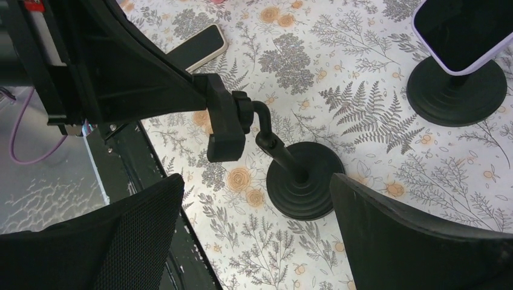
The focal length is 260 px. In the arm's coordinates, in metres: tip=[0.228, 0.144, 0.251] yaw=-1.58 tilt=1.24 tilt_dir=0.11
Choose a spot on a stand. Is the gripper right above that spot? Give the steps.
Stand: at (455, 101)
Where the gripper would land: (314, 214)
Offset right in the image ≈ 0.192 m
Offset up in the image ≈ 0.136 m
Image right, in the arm's axes = (cos(yaw), sin(yaw)) = (cos(-1.58), sin(-1.58)) = (-0.009, -1.000)
Image up, in the arm's axes = (-sin(yaw), cos(yaw)) = (1.000, -0.009)
Move = offset right × image right + offset up × image up = 0.192 × (-0.009, -1.000) + 0.136 × (1.000, -0.009) = (0.134, -0.193) m
Target = tip + move = (0.228, 0.144) + (0.134, -0.193) = (0.362, -0.049) m
Distance to move = √(0.134² + (-0.193)²) = 0.235 m
Lined up (within 0.02 m)? 0.235 ≥ 0.02, so no
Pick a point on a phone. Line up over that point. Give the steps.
Phone: at (205, 45)
Where the gripper would land: (314, 214)
Offset right in the image ≈ -0.189 m
Offset up in the image ≈ 0.336 m
Image right, in the arm's axes = (cos(yaw), sin(yaw)) = (cos(-1.58), sin(-1.58)) = (-0.009, -1.000)
Image up, in the arm's axes = (-sin(yaw), cos(yaw)) = (1.000, -0.009)
Move = offset right × image right + offset up × image up = -0.189 × (-0.009, -1.000) + 0.336 × (1.000, -0.009) = (0.338, 0.186) m
Target = tip + move = (0.228, 0.144) + (0.338, 0.186) = (0.566, 0.330) m
Distance to move = √(0.338² + 0.186²) = 0.386 m
Lined up before the move (within 0.02 m)? 0.386 ≥ 0.02, so no
